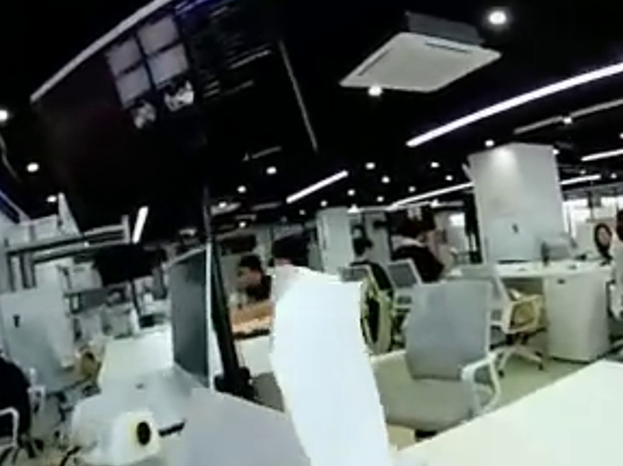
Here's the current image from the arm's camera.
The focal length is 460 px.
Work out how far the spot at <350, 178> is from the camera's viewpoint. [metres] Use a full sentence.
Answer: The spot at <350, 178> lies at roughly 5.69 metres from the camera.
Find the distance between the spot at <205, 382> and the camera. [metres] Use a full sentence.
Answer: The spot at <205, 382> has a depth from the camera of 0.70 metres.
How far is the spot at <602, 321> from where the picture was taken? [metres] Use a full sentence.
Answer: The distance from the camera to the spot at <602, 321> is 3.25 metres.
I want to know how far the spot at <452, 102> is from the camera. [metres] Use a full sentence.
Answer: The spot at <452, 102> appears at a camera distance of 5.05 metres.
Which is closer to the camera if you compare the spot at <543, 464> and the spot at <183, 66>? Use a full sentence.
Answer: Comparing how far the spot at <543, 464> and the spot at <183, 66> are from the camera, the nearer is the spot at <543, 464>.
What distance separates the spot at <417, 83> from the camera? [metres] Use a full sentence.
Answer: The camera sees the spot at <417, 83> at a depth of 3.68 metres.
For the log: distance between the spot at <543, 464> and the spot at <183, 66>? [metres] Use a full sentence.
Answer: The distance of the spot at <543, 464> from the spot at <183, 66> is about 0.85 metres.
